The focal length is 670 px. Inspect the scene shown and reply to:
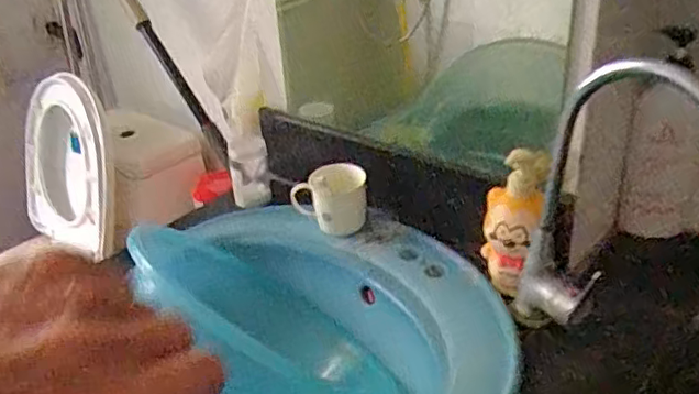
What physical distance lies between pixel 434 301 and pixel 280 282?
0.708 feet

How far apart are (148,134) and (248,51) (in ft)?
1.126

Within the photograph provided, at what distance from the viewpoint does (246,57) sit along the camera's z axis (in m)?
1.306

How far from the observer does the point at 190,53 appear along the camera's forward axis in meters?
1.394

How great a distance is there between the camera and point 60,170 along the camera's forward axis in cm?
146.1

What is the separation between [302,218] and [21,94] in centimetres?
84.7

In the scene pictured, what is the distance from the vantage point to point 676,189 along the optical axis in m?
0.862

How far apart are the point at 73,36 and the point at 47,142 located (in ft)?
0.920

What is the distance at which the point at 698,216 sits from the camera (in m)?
0.864

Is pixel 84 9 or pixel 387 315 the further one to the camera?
pixel 84 9

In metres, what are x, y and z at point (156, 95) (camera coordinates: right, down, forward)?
(-0.403, -0.212, 1.389)

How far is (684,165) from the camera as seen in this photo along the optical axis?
847 mm

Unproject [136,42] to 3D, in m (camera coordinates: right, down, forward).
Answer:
(-0.422, -0.306, 1.319)

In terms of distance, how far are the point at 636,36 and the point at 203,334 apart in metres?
0.666

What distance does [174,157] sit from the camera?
1.446 meters

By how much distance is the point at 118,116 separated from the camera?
58.17 inches

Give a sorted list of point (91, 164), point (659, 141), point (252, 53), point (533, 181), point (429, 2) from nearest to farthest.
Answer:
point (533, 181), point (659, 141), point (252, 53), point (91, 164), point (429, 2)

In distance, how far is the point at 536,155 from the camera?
723mm

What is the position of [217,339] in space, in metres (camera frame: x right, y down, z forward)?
(-0.184, 0.198, 0.923)

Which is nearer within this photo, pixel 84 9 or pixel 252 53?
pixel 252 53

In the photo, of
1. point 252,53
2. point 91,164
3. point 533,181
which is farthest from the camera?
point 91,164

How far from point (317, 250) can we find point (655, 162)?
18.10 inches

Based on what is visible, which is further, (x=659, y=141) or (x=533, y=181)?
(x=659, y=141)
